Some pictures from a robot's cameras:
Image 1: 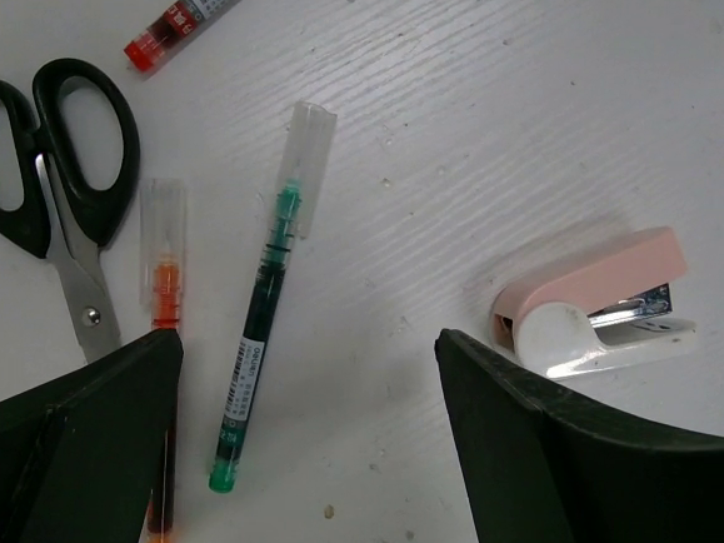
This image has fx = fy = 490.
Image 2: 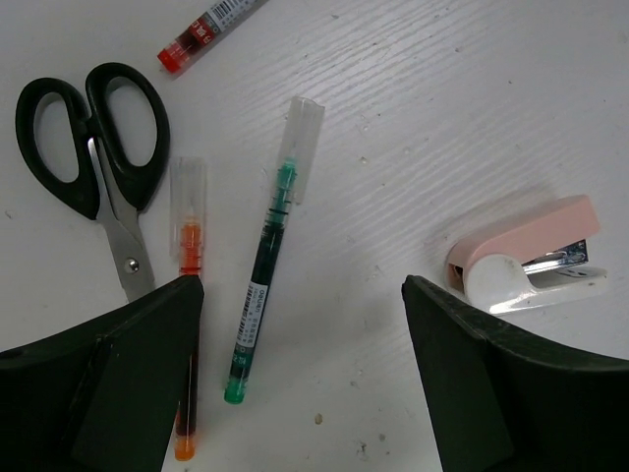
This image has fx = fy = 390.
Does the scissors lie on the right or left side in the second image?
Left.

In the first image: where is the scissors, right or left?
Left.

